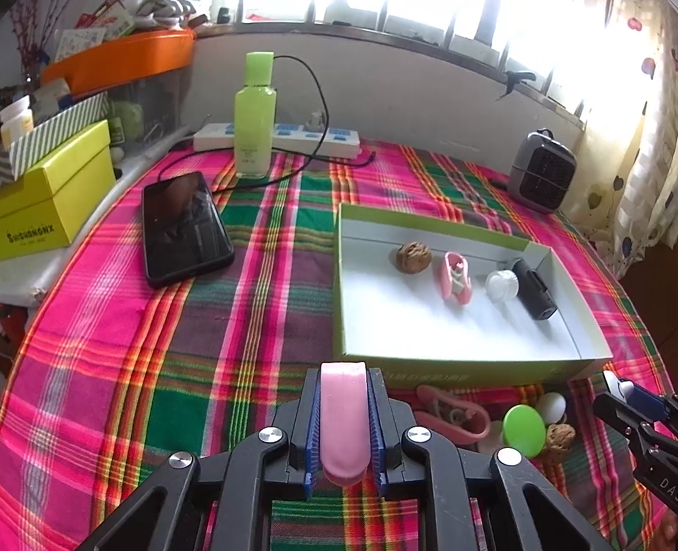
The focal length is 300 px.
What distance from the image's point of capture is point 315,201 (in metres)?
0.307

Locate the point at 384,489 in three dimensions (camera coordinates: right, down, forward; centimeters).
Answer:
(1.2, 5.4, 6.1)

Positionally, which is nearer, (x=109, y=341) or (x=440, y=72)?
(x=109, y=341)

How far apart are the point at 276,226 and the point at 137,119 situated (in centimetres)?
35.5

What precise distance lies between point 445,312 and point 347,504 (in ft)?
0.506

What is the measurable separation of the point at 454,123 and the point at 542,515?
2.237 feet

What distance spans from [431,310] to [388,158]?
313 millimetres

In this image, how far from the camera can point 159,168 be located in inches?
13.55

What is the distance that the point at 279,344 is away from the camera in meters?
0.178

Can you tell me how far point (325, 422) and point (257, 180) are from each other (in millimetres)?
305

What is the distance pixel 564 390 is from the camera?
176 millimetres

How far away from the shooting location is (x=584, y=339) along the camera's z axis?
7.95 inches

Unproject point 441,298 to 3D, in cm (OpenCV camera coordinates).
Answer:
(8.3, 1.7, 22.8)

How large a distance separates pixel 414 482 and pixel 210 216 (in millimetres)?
254

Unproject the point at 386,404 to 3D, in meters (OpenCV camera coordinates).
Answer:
(0.016, 0.042, 0.090)

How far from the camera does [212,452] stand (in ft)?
0.406

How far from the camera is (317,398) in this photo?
0.314ft

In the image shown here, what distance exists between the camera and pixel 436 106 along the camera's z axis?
20.96 inches

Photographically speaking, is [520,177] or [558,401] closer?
[558,401]

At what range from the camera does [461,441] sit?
137mm

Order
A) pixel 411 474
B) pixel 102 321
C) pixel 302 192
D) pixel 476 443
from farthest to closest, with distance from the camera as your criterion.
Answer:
1. pixel 302 192
2. pixel 102 321
3. pixel 476 443
4. pixel 411 474

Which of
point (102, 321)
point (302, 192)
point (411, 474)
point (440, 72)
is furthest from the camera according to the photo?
point (440, 72)

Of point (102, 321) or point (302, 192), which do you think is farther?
point (302, 192)
